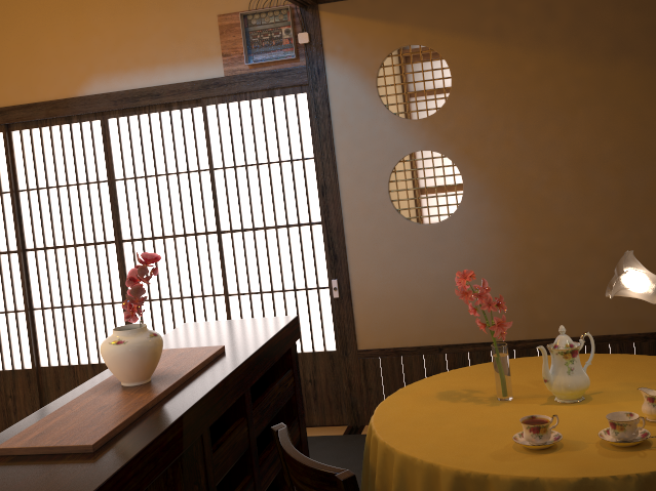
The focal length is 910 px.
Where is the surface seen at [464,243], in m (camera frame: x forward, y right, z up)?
(5.12, 0.76, 0.01)

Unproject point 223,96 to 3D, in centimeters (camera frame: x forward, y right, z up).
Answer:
(531, -62, 88)

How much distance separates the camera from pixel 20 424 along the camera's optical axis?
99.6 inches

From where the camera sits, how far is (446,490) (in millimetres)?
2632

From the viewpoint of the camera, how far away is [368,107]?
513cm

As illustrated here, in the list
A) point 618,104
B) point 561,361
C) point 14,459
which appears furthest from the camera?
point 618,104

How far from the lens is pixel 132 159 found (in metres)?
5.52

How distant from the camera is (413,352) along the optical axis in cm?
526

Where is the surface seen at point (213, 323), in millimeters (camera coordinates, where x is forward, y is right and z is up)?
(3724, -468, -315)

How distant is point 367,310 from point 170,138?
301cm

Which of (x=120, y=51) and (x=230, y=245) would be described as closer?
(x=120, y=51)

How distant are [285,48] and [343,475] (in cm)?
362

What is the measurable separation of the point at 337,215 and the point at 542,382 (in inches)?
83.4

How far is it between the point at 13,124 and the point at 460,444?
3.94 meters

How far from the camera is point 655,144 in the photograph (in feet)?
15.9

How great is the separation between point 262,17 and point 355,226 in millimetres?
1319

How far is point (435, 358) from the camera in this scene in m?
5.23

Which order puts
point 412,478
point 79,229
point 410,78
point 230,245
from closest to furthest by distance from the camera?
point 412,478
point 230,245
point 79,229
point 410,78

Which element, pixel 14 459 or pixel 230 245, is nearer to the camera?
pixel 14 459

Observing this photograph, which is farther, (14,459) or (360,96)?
(360,96)

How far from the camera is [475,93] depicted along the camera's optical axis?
16.4ft

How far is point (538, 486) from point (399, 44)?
3.10 m

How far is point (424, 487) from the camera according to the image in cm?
271
